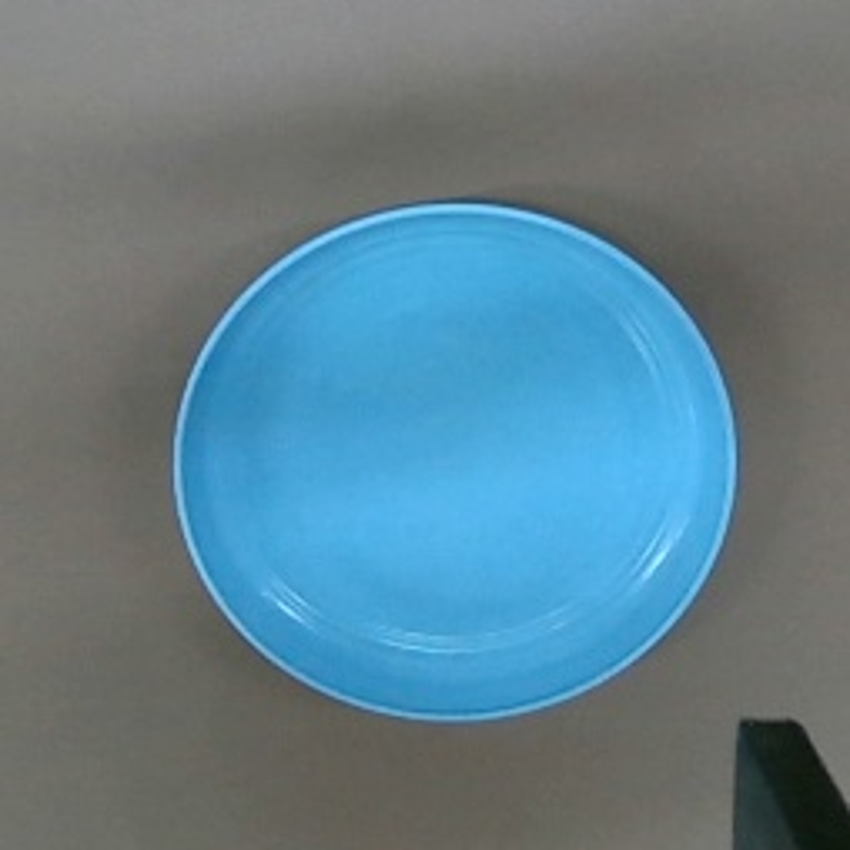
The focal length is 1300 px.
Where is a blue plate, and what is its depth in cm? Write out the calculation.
Position in the image: (453, 430)
Edge pixels: (175, 461), (734, 461)
Size in the image = 734 - 175 = 559 px
Actual size ≈ 19.7 cm
Depth = focal length × actual size / size in the image = 1300 × 19.7 / 559 = 45.8 cm
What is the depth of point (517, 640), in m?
0.487
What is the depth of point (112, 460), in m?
0.477
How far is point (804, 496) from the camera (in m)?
0.487
